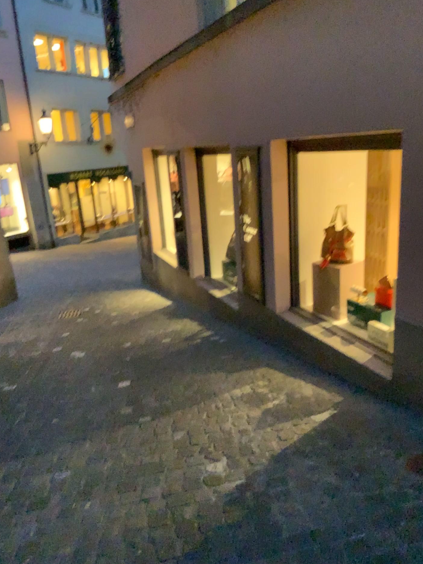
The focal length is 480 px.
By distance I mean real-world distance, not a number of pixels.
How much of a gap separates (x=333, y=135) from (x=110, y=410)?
2379mm

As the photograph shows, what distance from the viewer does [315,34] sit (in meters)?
3.14

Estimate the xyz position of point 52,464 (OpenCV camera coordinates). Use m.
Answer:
(-0.89, 1.02, 2.69)

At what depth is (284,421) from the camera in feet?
9.43

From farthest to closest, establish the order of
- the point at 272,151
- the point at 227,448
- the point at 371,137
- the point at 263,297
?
the point at 263,297 > the point at 272,151 > the point at 371,137 > the point at 227,448

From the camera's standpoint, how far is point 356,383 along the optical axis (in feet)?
10.7

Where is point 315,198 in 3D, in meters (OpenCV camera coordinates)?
(0.91, -0.73, 4.19)

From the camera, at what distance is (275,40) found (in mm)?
3621

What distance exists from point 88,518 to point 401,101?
2574mm

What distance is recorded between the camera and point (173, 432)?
2883 millimetres

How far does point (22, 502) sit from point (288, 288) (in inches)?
107

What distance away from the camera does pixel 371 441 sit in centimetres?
252

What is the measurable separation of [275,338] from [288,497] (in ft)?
7.90

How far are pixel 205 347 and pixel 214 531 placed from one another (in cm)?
260

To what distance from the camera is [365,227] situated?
4458mm

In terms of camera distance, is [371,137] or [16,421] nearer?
[371,137]

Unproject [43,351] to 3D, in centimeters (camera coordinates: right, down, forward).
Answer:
(-174, 72, 496)

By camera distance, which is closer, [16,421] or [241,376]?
[16,421]

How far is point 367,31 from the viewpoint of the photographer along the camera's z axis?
2.68m

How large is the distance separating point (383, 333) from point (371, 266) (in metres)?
1.19

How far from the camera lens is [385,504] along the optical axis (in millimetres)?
2006

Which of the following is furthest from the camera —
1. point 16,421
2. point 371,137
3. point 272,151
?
point 272,151

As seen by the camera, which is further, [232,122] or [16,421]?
[232,122]
